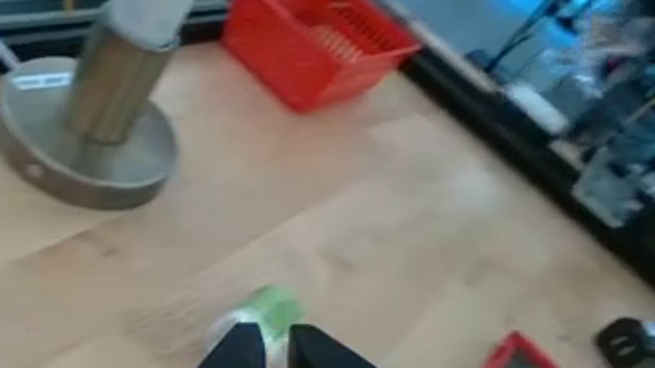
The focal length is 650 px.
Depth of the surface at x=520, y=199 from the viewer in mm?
Close to 605 mm.
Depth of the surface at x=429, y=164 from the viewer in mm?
Close to 557 mm.
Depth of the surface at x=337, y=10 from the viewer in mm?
Close to 604 mm.
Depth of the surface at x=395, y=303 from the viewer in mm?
Close to 391 mm.
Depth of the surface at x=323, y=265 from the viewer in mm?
Close to 377 mm.
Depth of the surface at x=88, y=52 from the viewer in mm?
Close to 291 mm.
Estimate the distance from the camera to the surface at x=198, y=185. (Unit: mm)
It's 363 mm away.
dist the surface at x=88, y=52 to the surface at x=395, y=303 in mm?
Estimated: 224 mm.
